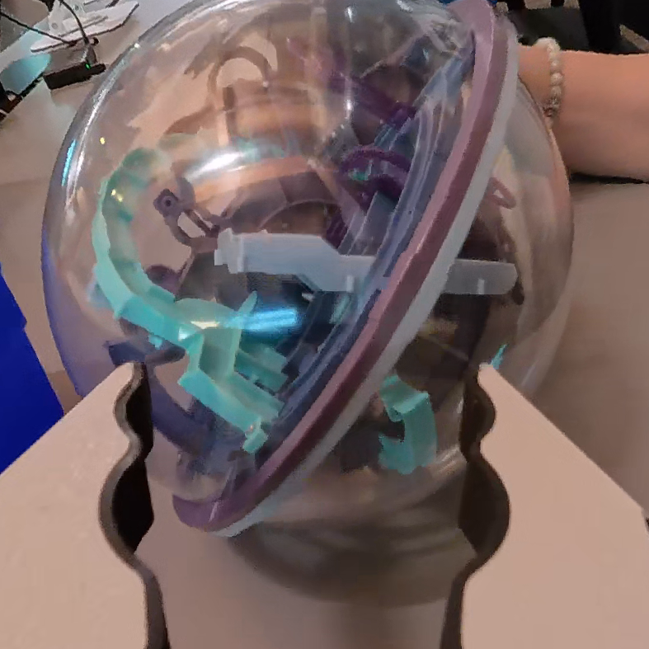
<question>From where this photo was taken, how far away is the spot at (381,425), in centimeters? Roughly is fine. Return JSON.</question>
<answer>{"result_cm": 15}</answer>
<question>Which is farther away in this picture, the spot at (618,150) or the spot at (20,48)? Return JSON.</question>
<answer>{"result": "spot at (20,48)"}</answer>
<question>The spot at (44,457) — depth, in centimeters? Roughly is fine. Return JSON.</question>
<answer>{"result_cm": 10}</answer>
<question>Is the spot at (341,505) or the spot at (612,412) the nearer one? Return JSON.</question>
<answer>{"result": "spot at (341,505)"}</answer>
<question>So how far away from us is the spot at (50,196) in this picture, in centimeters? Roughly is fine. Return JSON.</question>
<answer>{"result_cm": 17}</answer>
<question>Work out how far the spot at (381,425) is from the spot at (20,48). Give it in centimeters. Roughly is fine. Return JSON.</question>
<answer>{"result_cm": 135}</answer>
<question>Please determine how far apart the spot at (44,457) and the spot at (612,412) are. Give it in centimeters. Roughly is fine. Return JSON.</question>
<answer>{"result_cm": 21}</answer>
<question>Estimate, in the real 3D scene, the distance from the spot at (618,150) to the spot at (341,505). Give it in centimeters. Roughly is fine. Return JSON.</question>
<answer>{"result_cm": 30}</answer>
